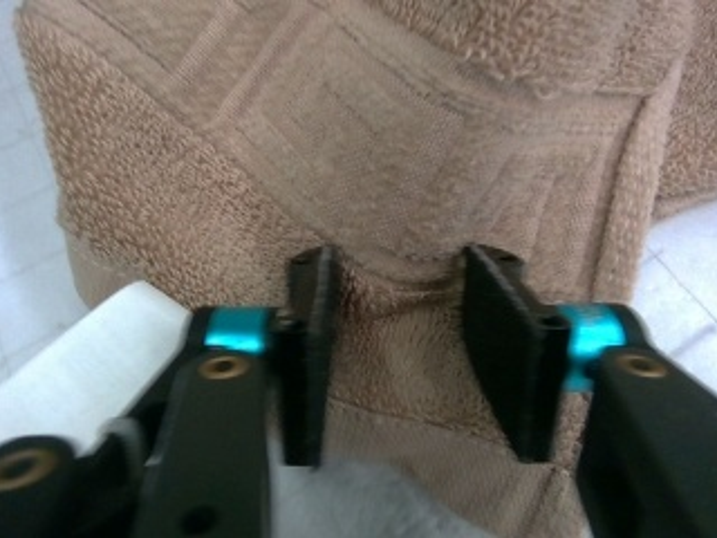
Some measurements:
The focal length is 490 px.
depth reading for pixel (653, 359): 6.8 centimeters
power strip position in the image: power strip not visible
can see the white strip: 1
